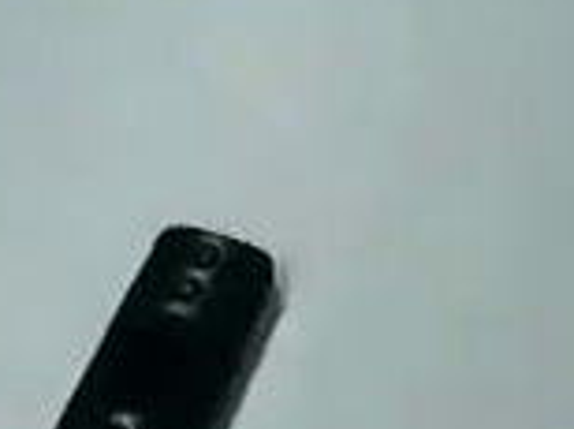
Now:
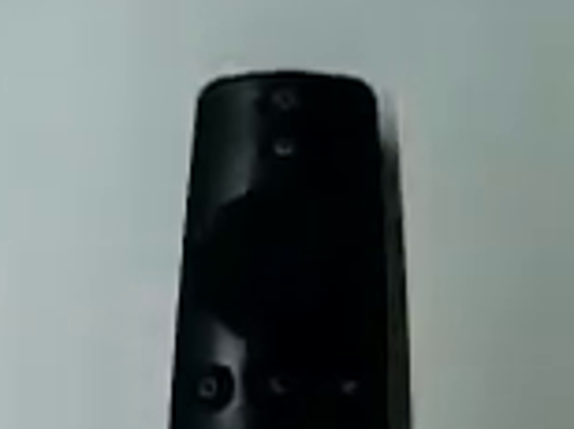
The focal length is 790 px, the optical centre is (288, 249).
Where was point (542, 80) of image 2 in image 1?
out of view
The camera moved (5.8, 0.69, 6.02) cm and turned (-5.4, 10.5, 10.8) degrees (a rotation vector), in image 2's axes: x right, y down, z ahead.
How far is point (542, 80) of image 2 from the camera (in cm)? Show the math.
In image 1: out of view, so can't triangulate
Estimated depth ~ 17.8 cm
